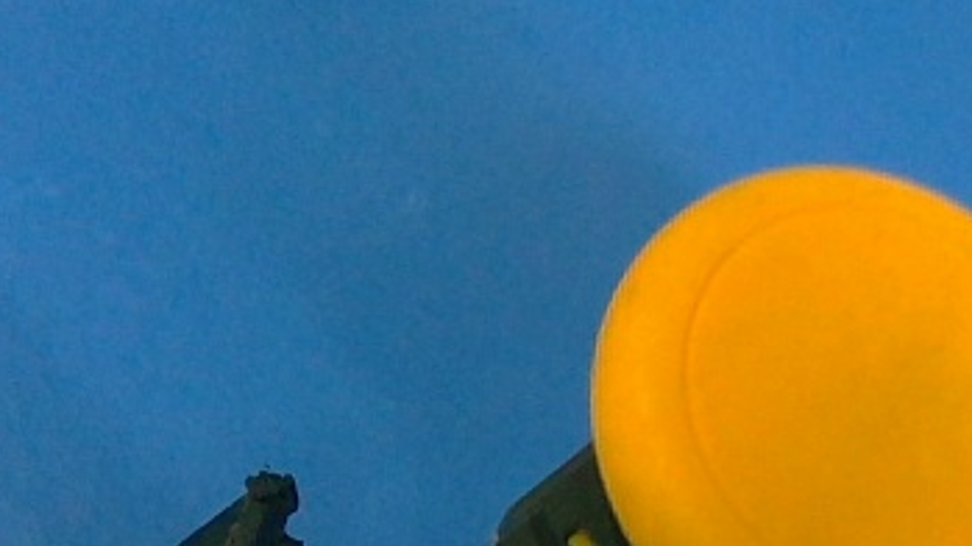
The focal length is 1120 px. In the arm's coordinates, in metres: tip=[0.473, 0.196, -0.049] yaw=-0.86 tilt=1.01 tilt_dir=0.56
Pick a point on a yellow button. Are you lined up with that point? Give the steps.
Yellow button: at (853, 427)
Where the gripper would land, going straight down: (742, 538)
Error right in the image ≈ -0.002 m
Error up in the image ≈ 0.001 m
Image right, in the arm's axes = (cos(yaw), sin(yaw)) = (cos(-0.86), sin(-0.86)) = (0.652, -0.758)
Image up, in the arm's axes = (-sin(yaw), cos(yaw)) = (0.758, 0.652)
Move = error right * image right + error up * image up = -0.002 * (0.652, -0.758) + 0.001 * (0.758, 0.652) = (-0.001, 0.002) m
Target = tip + move = (0.473, 0.196) + (-0.001, 0.002) = (0.472, 0.198) m
Length of the move = sqrt((-0.001)^2 + 0.002^2) = 0.002 m
Lined up (within 0.02 m)? 0.002 < 0.02, so yes
